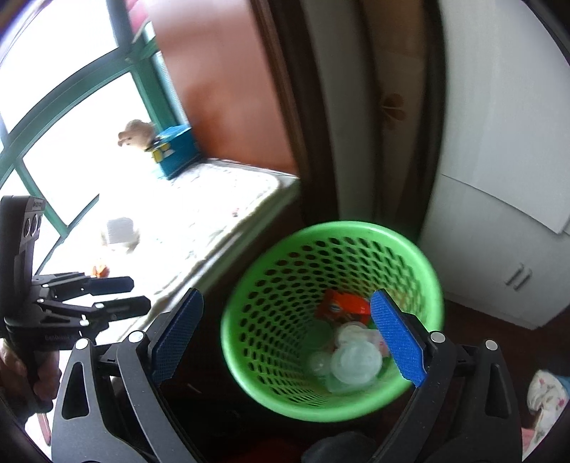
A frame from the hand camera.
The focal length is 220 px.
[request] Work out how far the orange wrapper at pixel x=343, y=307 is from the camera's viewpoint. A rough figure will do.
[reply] 0.38 m
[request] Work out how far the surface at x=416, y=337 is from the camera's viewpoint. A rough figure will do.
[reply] 0.07 m
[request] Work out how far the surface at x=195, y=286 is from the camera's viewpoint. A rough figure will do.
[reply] 0.25 m
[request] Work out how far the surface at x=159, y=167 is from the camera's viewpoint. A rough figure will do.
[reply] 0.45 m
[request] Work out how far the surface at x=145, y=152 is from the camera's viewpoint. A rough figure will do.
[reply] 0.44 m
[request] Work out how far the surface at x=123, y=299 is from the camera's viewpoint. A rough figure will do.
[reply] 0.13 m
